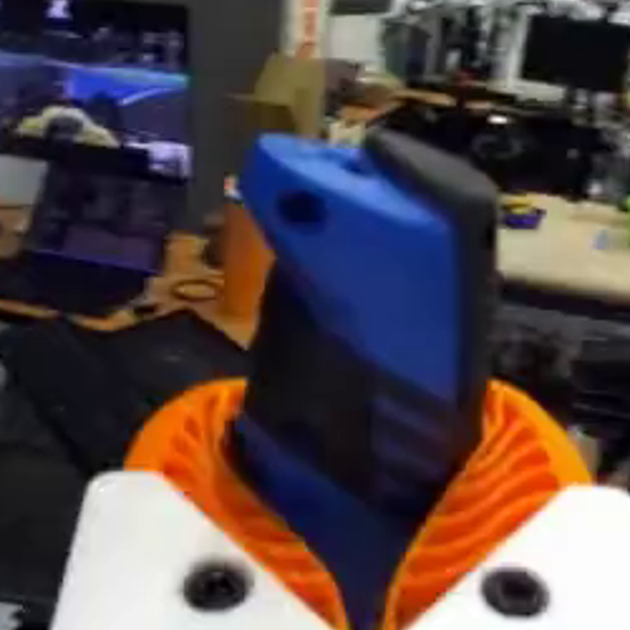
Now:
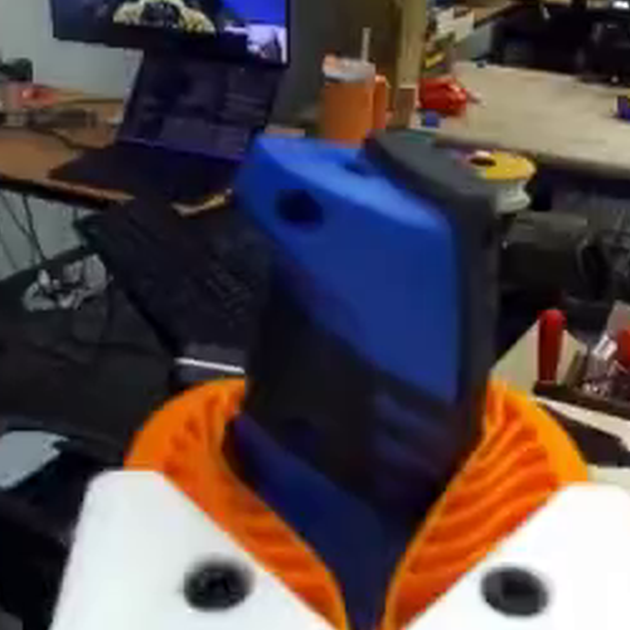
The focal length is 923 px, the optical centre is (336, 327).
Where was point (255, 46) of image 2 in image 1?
[157, 164]
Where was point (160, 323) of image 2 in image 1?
[76, 453]
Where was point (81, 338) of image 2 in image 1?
out of view
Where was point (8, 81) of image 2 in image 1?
out of view
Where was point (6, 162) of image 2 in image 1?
out of view
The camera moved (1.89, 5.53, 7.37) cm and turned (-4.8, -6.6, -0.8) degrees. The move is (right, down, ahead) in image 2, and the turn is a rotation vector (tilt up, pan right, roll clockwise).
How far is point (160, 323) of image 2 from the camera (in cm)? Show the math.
Same point in image 1: (76, 453)
Lens distortion: small
Without the rotation = (76, 453) rotated by (4.8, 6.6, 0.8) degrees = (188, 370)
Parallax in y = 370 - 323 = 47 px
Pixels from centre = 370 - 327 = 43 px
Depth = (focal length * move down - pixels from centre * move ahead) / parallax = (923 * 5.53 - 43 * 7.37) / 47 = (5104.19 - 316.91) / 47 = 4787.28 / 47 = 101.9 cm
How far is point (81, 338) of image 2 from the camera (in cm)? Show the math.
Same point in image 1: out of view, so can't triangulate
Depth by eye: about 269.3 cm
